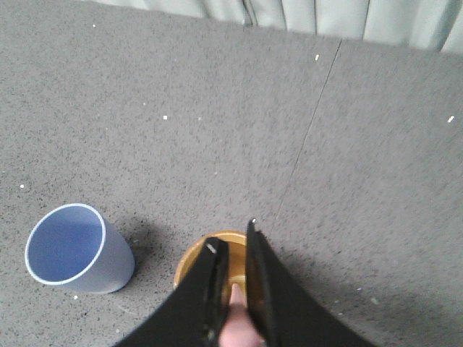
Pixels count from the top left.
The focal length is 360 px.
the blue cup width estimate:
7.6 cm
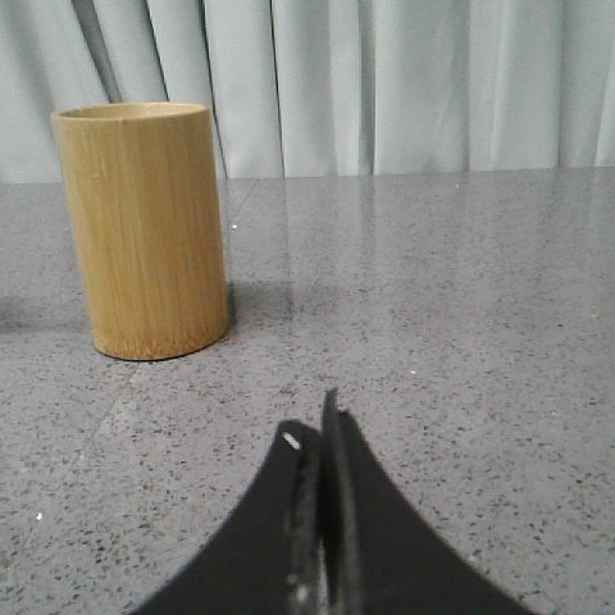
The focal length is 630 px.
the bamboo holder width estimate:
7.7 cm
